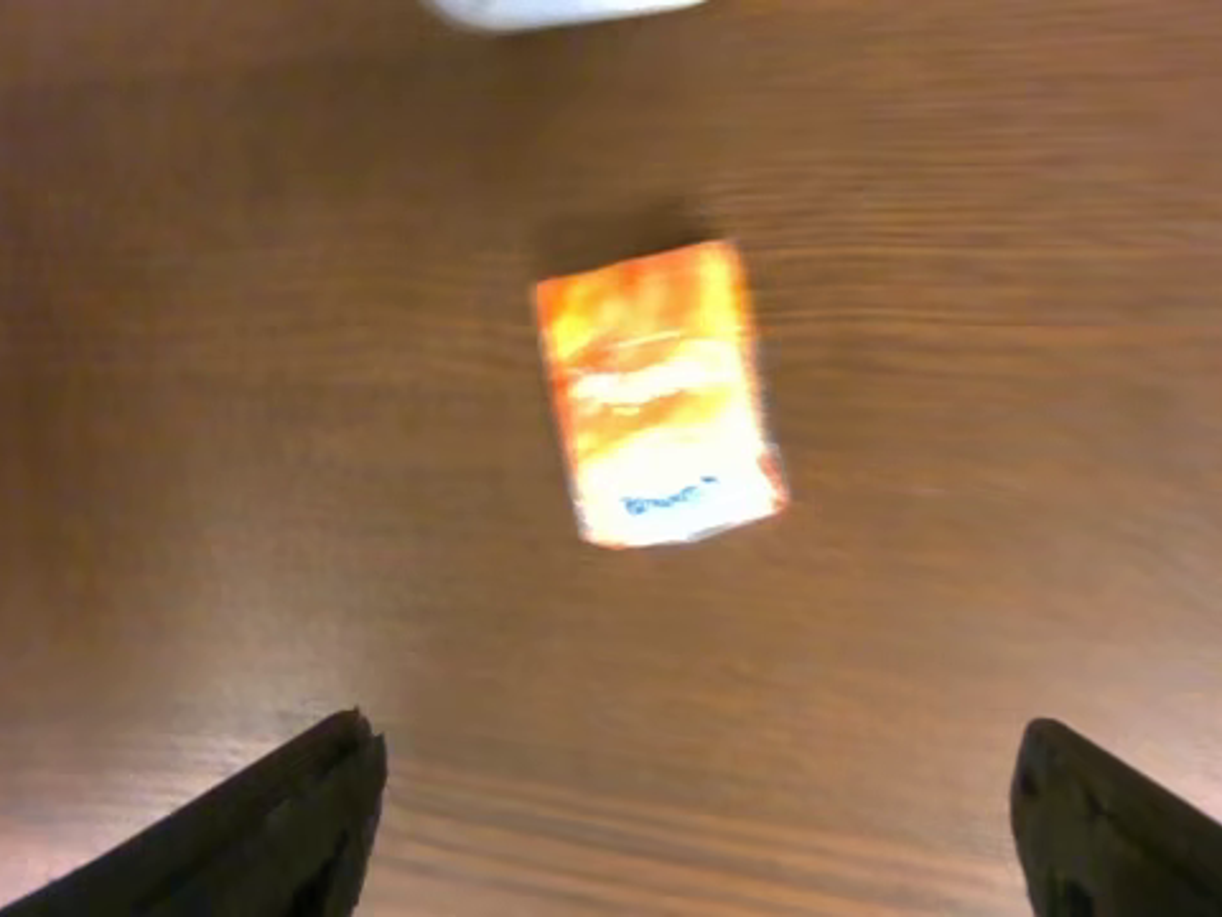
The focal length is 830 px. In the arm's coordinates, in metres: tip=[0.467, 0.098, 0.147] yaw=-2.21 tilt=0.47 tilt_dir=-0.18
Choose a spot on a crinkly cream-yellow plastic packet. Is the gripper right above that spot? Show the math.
Crinkly cream-yellow plastic packet: pixel (645, 319)
Where the gripper would land: (805, 571)
Offset right in the image ≈ -0.040 m
Offset up in the image ≈ 0.069 m
Image right, in the arm's axes = (cos(yaw), sin(yaw)) = (cos(-2.21), sin(-2.21)) = (-0.597, -0.803)
Image up, in the arm's axes = (-sin(yaw), cos(yaw)) = (0.803, -0.597)
Move = offset right × image right + offset up × image up = -0.040 × (-0.597, -0.803) + 0.069 × (0.803, -0.597) = (0.079, -0.009) m
Target = tip + move = (0.467, 0.098) + (0.079, -0.009) = (0.546, 0.089) m
Length of the move = √(0.079² + (-0.009)²) = 0.080 m
Lined up (within 0.02 m)? 0.080 ≥ 0.02, so no
